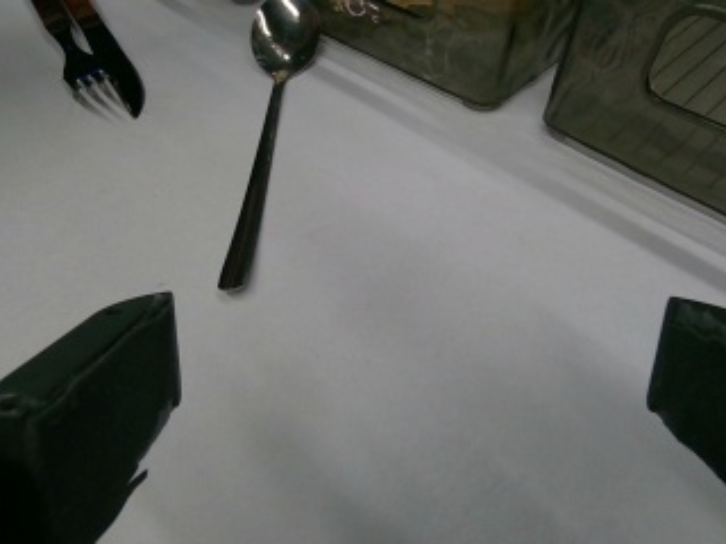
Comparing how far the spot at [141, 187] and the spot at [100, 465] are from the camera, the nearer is the spot at [100, 465].
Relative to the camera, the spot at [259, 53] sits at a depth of 25 centimeters.
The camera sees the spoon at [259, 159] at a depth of 21 centimeters.
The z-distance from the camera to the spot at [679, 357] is 7 centimeters.
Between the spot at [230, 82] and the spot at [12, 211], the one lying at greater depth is the spot at [230, 82].
